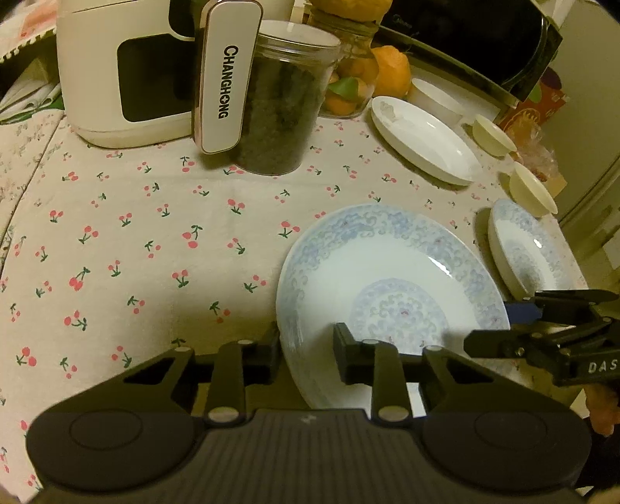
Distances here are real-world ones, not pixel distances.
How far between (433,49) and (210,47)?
0.47 meters

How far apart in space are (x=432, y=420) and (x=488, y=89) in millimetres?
780

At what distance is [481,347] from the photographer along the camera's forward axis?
0.15 metres

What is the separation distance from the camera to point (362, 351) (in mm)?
106

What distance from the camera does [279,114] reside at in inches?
7.74

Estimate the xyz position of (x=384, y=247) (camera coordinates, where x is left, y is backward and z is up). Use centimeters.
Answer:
(-6.0, -21.8, 1.2)

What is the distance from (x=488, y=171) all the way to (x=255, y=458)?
53.2 cm

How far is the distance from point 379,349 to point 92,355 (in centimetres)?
16.0

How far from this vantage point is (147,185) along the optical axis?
8.02 inches

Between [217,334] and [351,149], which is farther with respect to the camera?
[351,149]

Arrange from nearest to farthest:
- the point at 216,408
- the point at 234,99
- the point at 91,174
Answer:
the point at 216,408, the point at 234,99, the point at 91,174

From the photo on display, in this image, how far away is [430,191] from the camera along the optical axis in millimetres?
305

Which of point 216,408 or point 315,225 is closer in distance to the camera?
point 216,408

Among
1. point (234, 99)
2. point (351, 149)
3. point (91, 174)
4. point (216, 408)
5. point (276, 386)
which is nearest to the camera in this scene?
point (216, 408)

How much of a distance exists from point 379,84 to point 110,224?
0.43m

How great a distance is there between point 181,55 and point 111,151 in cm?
11.7

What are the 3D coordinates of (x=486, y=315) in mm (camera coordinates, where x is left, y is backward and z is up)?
(-146, -199, -43)

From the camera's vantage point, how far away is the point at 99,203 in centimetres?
18.3

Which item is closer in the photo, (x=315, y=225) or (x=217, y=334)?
(x=217, y=334)

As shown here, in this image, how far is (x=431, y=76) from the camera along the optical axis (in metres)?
0.48

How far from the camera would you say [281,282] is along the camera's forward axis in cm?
15.8

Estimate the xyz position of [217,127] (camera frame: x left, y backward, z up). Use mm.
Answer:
(65, -186, 98)

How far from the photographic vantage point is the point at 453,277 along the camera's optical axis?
0.726ft
